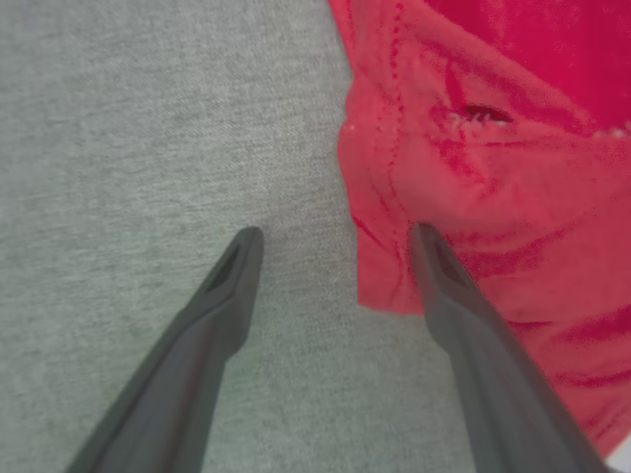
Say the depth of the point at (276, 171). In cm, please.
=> Approx. 11.6 cm
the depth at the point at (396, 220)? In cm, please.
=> Approx. 10.6 cm
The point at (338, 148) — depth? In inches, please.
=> Approx. 4.3 in
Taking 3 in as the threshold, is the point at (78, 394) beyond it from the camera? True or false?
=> True
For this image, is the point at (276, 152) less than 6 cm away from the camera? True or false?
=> False
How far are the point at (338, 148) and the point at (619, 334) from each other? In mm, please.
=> Approx. 93 mm
